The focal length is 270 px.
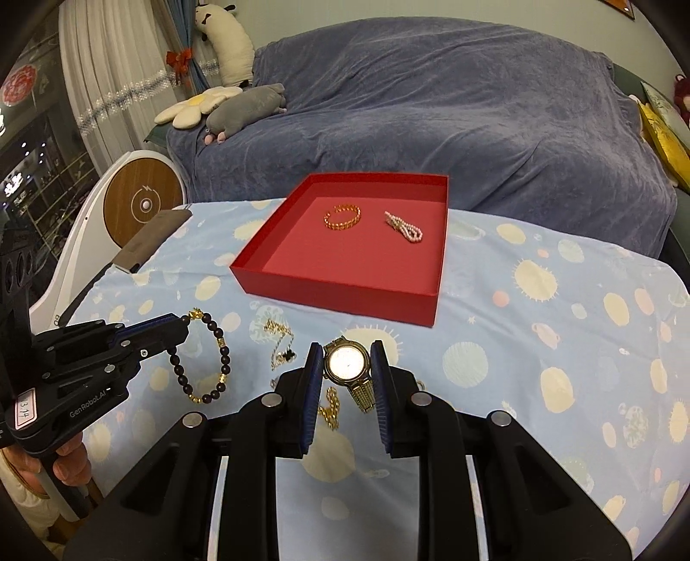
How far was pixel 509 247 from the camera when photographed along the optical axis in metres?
0.313

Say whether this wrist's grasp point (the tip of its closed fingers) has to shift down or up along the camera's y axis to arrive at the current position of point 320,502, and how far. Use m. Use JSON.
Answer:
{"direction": "down", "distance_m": 0.143}

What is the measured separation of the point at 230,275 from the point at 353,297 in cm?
20.4

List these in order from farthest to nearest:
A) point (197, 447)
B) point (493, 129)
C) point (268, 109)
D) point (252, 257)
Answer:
point (268, 109), point (493, 129), point (252, 257), point (197, 447)

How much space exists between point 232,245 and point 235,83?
164.8cm

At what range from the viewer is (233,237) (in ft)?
1.429

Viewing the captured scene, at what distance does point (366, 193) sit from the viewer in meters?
0.434

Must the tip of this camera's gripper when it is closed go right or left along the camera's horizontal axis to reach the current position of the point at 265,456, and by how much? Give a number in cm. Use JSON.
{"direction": "left", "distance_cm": 2.1}

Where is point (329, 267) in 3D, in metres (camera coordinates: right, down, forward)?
(-0.021, -0.016, 0.343)

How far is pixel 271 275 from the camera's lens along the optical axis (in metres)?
0.282

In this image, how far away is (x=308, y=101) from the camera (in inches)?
43.39

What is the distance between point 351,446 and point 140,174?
1.296m

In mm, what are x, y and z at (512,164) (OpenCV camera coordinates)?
(485, -336, 608)

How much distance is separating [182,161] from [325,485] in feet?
4.616

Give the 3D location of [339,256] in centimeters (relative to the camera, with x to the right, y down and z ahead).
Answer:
(-0.8, -3.2, 35.5)

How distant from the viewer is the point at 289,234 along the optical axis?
0.408 metres

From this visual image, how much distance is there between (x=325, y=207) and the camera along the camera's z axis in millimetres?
445

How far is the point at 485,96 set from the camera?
2.510ft

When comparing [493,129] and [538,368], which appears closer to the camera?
[538,368]

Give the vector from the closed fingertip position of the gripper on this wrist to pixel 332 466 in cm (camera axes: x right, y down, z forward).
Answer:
(-1.1, 11.6, 5.1)

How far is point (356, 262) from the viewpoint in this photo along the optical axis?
0.340 m

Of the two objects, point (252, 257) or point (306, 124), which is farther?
point (306, 124)

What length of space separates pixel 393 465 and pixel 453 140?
0.790m

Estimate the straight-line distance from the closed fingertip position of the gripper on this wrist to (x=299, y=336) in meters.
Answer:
0.157

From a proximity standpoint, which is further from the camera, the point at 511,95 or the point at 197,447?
the point at 511,95

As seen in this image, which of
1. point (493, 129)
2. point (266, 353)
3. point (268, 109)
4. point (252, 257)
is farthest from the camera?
point (268, 109)

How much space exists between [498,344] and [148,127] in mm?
1850
